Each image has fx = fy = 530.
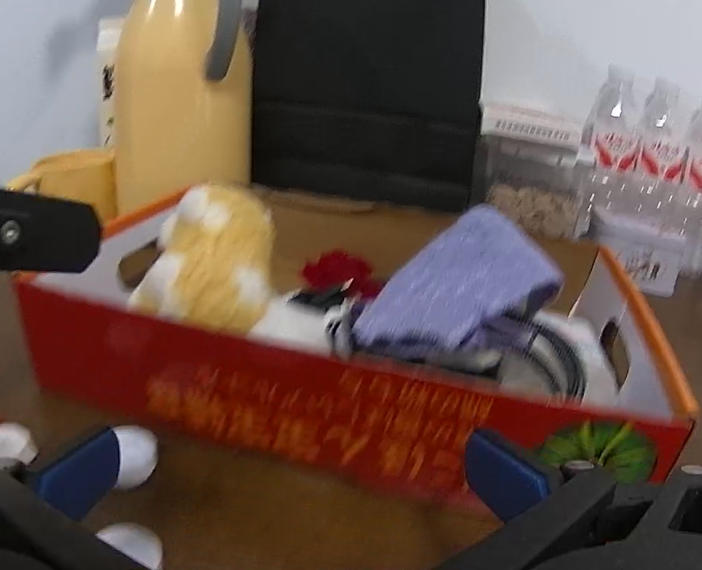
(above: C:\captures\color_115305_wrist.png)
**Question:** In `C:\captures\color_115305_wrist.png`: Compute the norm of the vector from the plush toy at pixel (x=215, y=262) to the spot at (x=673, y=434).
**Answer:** Around 207 mm.

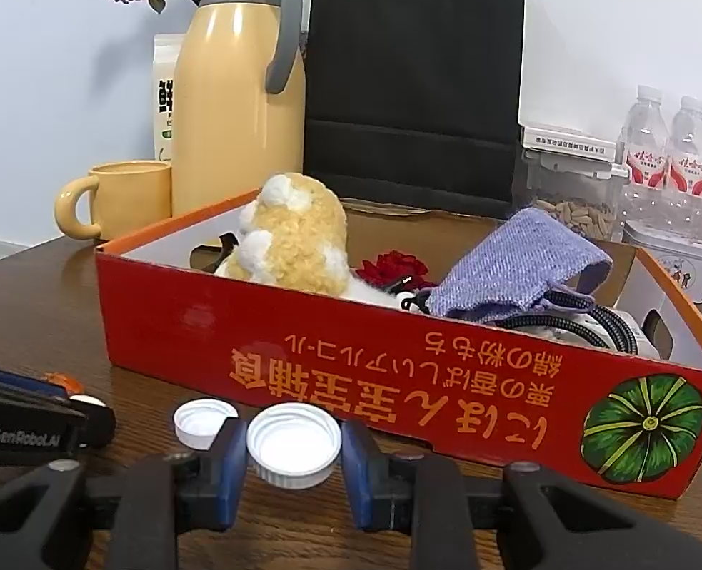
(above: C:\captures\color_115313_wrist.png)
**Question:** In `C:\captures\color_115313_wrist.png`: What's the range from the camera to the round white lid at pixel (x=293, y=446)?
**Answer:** The depth is 141 mm.

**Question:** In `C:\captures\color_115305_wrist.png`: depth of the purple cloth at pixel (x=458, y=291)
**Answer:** About 240 mm.

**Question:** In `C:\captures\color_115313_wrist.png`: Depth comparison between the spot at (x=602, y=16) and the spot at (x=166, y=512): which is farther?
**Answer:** I'd go with the spot at (x=602, y=16).

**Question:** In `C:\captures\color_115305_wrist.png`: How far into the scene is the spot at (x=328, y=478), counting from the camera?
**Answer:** Maybe 232 mm.

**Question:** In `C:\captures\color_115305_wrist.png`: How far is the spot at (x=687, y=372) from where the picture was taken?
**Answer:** Estimated at 355 mm.

